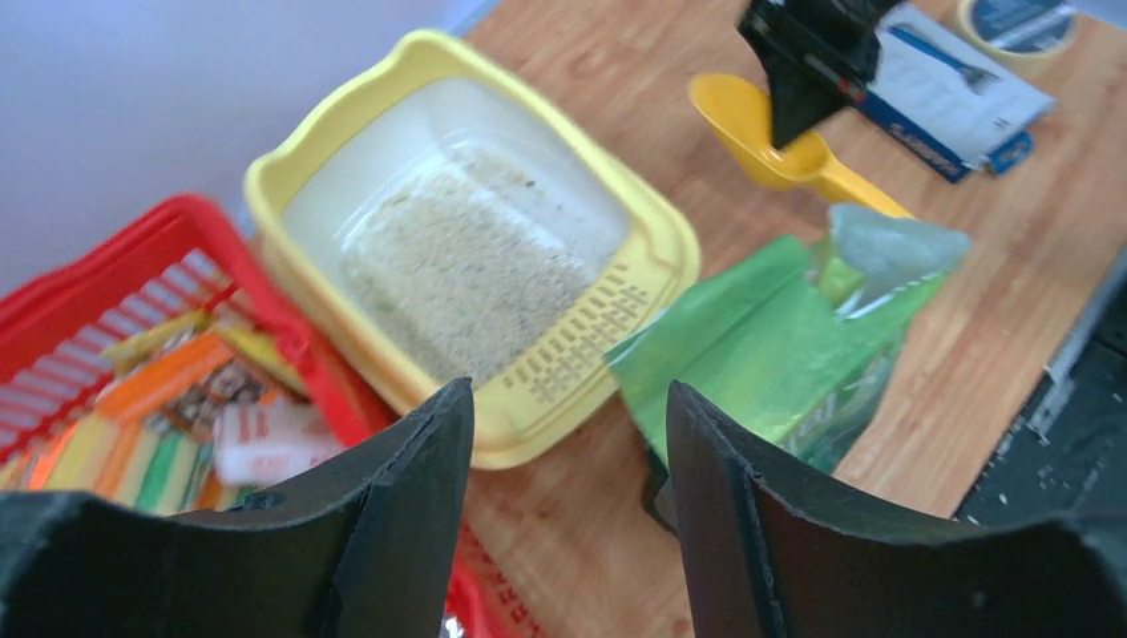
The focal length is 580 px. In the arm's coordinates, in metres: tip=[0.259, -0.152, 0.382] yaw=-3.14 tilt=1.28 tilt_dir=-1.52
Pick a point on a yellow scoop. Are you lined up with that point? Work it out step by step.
Yellow scoop: pixel (734, 105)
Spot straight below the gripper: (637, 508)
Offset right in the picture ≈ 0.091 m
Offset up in the picture ≈ 0.289 m
Picture right, in the arm's axes = (cos(yaw), sin(yaw)) = (cos(-3.14), sin(-3.14)) = (-1.000, -0.002)
Picture up, in the arm's axes = (-sin(yaw), cos(yaw)) = (0.002, -1.000)
Move = offset right * picture right + offset up * picture up = 0.091 * (-1.000, -0.002) + 0.289 * (0.002, -1.000) = (-0.090, -0.289) m
Goal = tip + move = (0.259, -0.152) + (-0.090, -0.289) = (0.169, -0.441) m
Length of the move = sqrt((-0.090)^2 + (-0.289)^2) = 0.303 m
Lined up (within 0.02 m)? 0.303 >= 0.02, so no
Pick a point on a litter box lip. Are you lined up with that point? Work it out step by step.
Litter box lip: pixel (507, 445)
Spot straight below the gripper: (637, 508)
Offset right in the picture ≈ -0.092 m
Offset up in the picture ≈ 0.037 m
Picture right, in the arm's axes = (cos(yaw), sin(yaw)) = (cos(-3.14), sin(-3.14)) = (-1.000, -0.002)
Picture up, in the arm's axes = (-sin(yaw), cos(yaw)) = (0.002, -1.000)
Move = offset right * picture right + offset up * picture up = -0.092 * (-1.000, -0.002) + 0.037 * (0.002, -1.000) = (0.092, -0.037) m
Goal = tip + move = (0.259, -0.152) + (0.092, -0.037) = (0.351, -0.189) m
Length of the move = sqrt(0.092^2 + (-0.037)^2) = 0.099 m
Lined up (within 0.02 m)? 0.099 >= 0.02, so no
